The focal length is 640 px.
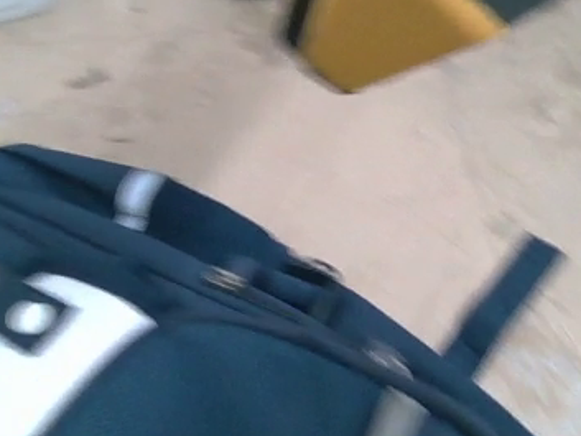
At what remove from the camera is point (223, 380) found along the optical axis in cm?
21.2

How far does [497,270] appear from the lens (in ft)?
1.259

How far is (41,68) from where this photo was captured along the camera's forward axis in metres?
0.482

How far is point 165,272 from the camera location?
26.1 cm

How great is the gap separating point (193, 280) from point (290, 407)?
0.247ft

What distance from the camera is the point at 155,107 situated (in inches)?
18.12

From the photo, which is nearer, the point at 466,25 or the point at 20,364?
the point at 466,25

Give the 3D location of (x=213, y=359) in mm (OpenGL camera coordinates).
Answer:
(-27, -49, -218)

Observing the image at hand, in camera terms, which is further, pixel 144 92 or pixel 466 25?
pixel 144 92

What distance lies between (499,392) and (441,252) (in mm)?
93

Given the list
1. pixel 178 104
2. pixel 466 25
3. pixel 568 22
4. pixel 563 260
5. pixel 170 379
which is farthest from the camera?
pixel 568 22

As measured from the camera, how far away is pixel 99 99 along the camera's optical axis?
0.462 meters

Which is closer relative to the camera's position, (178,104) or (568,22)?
(178,104)

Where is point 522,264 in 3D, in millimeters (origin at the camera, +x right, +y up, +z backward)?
(136, -28, -388)

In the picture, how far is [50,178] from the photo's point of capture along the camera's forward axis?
12.70 inches

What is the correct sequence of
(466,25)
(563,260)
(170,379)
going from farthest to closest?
(563,260)
(170,379)
(466,25)

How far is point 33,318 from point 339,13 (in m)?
0.172

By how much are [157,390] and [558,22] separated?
0.503 meters

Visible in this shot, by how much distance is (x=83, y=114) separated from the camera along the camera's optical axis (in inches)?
17.73

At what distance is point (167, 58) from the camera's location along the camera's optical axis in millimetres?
501

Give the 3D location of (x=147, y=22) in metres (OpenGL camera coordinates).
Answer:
(-0.118, 0.160, -0.532)

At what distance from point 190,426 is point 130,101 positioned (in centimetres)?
31.3

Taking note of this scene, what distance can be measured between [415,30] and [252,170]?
11.54 inches
